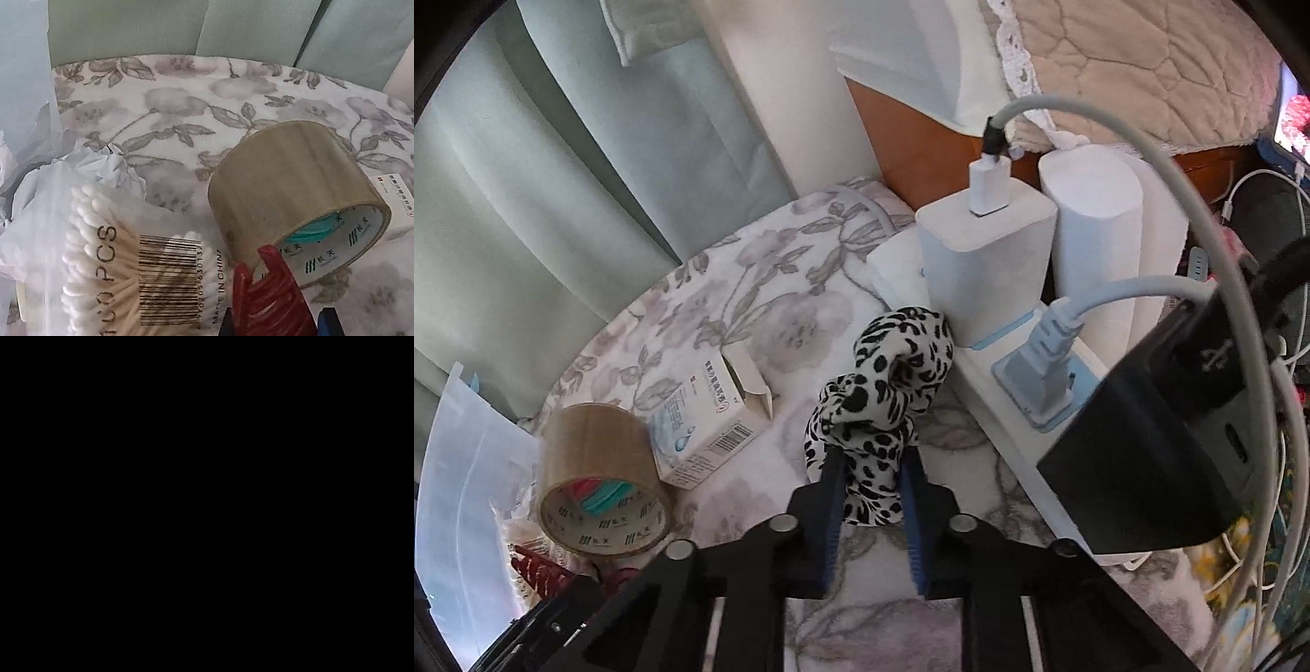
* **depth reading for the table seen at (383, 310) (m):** 0.151
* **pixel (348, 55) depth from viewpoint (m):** 0.310
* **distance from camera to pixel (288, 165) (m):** 0.125
